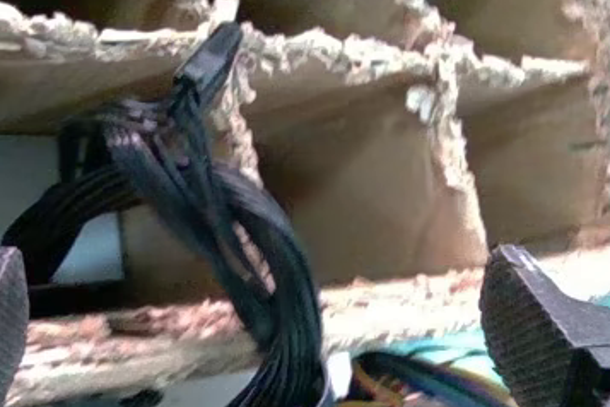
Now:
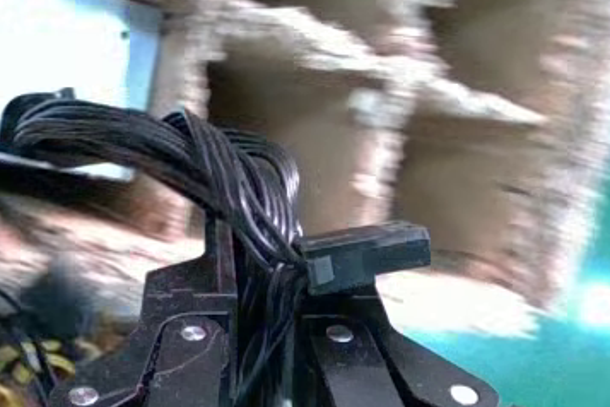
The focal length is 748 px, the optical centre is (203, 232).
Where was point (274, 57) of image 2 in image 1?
[316, 82]
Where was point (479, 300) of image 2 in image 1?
[607, 261]
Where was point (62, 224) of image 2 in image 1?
[168, 315]
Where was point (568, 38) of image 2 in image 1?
out of view
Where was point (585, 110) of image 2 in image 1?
out of view
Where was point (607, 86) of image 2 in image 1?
out of view
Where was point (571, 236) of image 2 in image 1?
out of view
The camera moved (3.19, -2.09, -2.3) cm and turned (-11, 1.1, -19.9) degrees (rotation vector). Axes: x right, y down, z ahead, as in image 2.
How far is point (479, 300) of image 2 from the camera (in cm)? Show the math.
Same point in image 1: (607, 261)
Lens distortion: small
Without the rotation = (607, 261) rotated by (11, -1.1, 19.9) degrees = (577, 252)
Disparity in x = 577 - 479 = 98 px
Pixels from centre = 577 - 203 = 374 px
Depth = (focal length * move right - pixels from centre * move ahead) / disparity = (748 * 3.19 - 374 * (-2.3)) / 98 = (2386.12 - (-860.2)) / 98 = 3246.32 / 98 = 33.1 cm
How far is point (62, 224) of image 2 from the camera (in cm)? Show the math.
Same point in image 1: (168, 315)
Lens distortion: small
Without the rotation = (168, 315) rotated by (11, -1.1, 19.9) degrees = (152, 154)
Disparity in x = 152 - 62 = 90 px
Pixels from centre = 152 - 203 = -51 px
Depth = (focal length * move right - pixels from centre * move ahead) / disparity = (748 * 3.19 - (-51) * (-2.3)) / 90 = (2386.12 - 117.3) / 90 = 2268.82 / 90 = 25.2 cm
